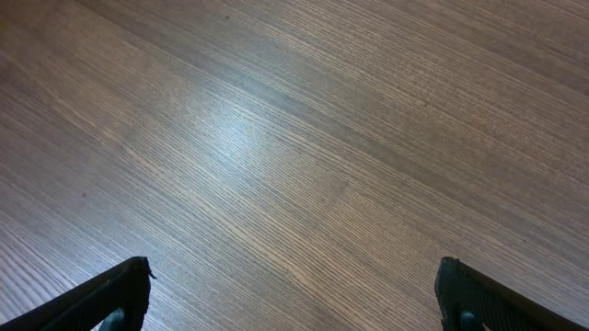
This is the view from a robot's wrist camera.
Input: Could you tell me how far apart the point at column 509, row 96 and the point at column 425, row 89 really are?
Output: About 7.6 cm
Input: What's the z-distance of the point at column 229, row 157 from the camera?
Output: About 28.6 cm
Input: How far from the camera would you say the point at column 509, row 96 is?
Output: About 27.3 cm
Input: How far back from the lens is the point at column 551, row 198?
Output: About 25.8 cm
